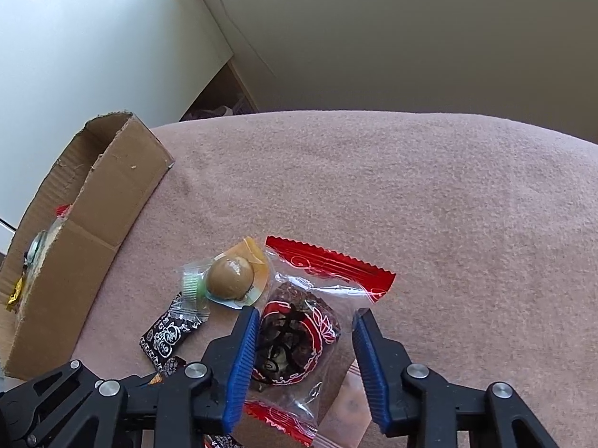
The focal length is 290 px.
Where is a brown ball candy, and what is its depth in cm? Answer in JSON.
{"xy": [230, 276], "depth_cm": 15.6}
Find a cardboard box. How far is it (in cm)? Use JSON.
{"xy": [111, 167], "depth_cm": 18.8}
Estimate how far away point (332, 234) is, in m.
0.163
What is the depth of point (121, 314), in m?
0.188
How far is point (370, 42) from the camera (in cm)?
48.2
